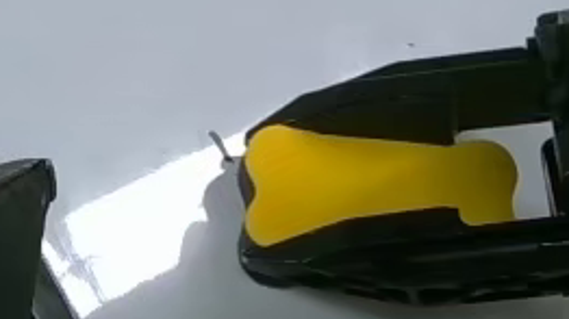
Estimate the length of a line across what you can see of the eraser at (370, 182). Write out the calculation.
Real span ≈ 6.1 cm
Endpoints: (251, 187), (518, 178)
Span in pixels = √((518 − 251)² + (187 − 178)²) = 267 px
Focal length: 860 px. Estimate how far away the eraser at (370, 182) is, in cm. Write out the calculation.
Distance from the camera = focal length × real span / span in pixels = 860 × 6.1 / 267 = 19.6 cm
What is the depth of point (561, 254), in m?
0.164
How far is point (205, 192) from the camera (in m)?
0.206
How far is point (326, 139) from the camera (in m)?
0.208
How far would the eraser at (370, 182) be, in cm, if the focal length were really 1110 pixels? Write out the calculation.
Distance from the camera = focal length × real span / span in pixels = 1110 × 6.1 / 267 = 25.4 cm
